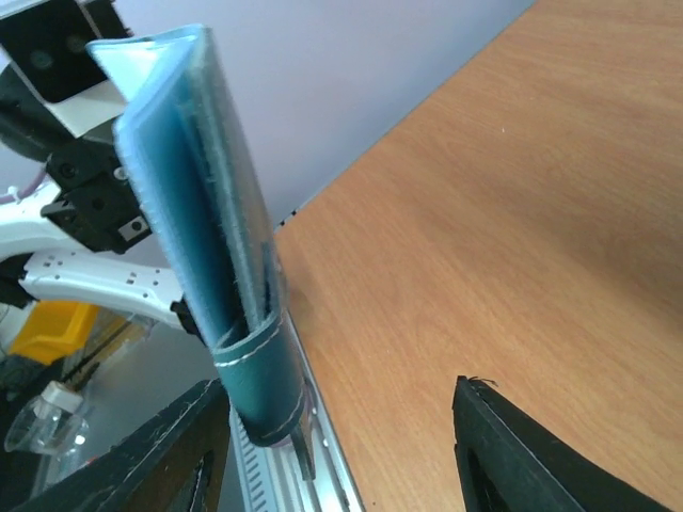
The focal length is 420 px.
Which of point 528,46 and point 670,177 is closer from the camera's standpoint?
point 670,177

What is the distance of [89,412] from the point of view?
0.788 metres

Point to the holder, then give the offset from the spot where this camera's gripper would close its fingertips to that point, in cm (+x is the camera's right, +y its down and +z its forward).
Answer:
(197,203), offset (-2.3, -4.2, -2.8)

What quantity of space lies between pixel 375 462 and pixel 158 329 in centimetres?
56.4

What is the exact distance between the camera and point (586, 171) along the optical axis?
454mm

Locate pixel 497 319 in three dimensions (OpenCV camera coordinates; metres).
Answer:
(0.159, 0.066, 0.417)

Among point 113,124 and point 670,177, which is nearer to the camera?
point 113,124

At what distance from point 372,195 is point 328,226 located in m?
0.088

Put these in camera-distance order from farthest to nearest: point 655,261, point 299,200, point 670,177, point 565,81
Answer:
point 299,200
point 565,81
point 670,177
point 655,261

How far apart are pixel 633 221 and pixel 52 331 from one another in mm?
991

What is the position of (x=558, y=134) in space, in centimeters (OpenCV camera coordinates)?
(26.8, -14.4, 50.7)

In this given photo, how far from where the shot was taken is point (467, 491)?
8.8 centimetres

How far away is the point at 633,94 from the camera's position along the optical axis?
476 millimetres

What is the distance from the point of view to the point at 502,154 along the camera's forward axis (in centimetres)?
54.4

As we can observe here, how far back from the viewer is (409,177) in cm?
63.1

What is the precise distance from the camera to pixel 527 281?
0.422 m

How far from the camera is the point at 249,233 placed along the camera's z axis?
0.073 meters

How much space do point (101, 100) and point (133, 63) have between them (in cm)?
11.9
